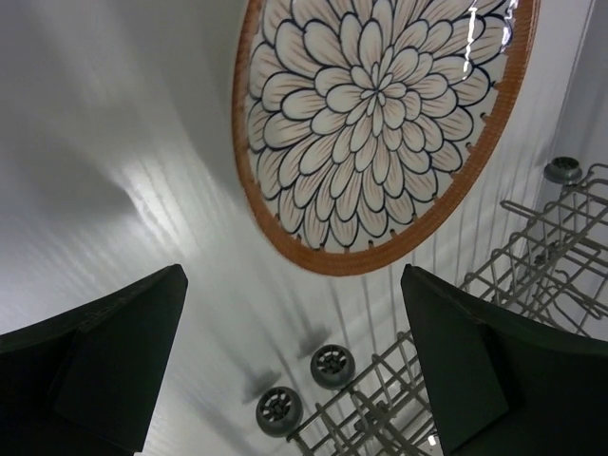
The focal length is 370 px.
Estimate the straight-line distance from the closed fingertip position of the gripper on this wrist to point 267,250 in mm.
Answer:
69

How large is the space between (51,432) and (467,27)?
263 mm

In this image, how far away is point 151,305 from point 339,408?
11.43 inches

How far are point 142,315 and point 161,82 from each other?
0.294 ft

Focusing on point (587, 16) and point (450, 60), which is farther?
point (587, 16)

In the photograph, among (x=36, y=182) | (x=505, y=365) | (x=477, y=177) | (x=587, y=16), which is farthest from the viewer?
(x=587, y=16)

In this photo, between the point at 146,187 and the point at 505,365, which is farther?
the point at 146,187

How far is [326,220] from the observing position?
0.716 ft

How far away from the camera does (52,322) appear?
0.090m

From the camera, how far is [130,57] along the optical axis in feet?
0.440

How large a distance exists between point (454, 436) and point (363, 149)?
161 mm

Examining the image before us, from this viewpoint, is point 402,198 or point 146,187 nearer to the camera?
point 146,187

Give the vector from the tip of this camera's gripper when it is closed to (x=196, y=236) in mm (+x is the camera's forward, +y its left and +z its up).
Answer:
(33, 48, 15)

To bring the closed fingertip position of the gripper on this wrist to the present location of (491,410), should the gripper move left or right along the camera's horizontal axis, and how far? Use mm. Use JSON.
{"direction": "right", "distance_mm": 45}

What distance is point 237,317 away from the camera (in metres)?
0.225

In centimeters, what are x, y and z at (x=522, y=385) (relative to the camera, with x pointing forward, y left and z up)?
(6.6, -3.8, -2.8)

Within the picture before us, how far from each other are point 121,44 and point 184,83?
0.026m

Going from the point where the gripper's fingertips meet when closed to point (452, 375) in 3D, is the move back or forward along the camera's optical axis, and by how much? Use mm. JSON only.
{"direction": "back", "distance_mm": 51}

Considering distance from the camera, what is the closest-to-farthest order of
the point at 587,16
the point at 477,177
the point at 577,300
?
the point at 477,177
the point at 587,16
the point at 577,300

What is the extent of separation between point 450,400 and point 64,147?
0.495 ft

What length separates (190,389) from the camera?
22.9cm

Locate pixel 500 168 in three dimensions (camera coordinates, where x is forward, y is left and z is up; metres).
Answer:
(0.354, -0.184, 0.057)

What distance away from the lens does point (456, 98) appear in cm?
24.5

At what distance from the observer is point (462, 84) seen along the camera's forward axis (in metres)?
0.241

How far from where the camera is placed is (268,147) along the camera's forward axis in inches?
6.88

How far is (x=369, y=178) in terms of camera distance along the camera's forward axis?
0.236 m

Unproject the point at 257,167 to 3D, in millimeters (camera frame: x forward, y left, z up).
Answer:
(174, 23, 28)
